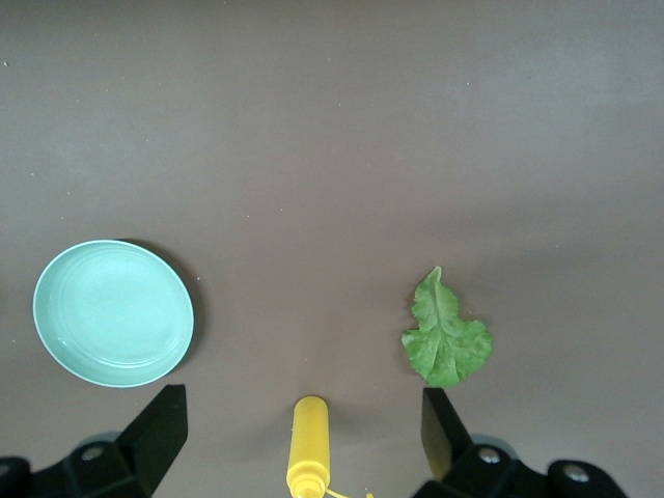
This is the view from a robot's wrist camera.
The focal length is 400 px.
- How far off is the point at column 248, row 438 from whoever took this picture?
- Approx. 58.0cm
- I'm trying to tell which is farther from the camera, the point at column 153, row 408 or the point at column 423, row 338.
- The point at column 423, row 338
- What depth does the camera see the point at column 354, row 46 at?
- Approx. 47.5cm
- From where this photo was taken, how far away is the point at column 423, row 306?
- Approx. 53.8cm
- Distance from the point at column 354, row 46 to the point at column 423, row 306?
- Approx. 33.8cm
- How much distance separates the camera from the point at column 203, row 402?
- Approx. 56.5cm
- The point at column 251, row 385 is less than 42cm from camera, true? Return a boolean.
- False
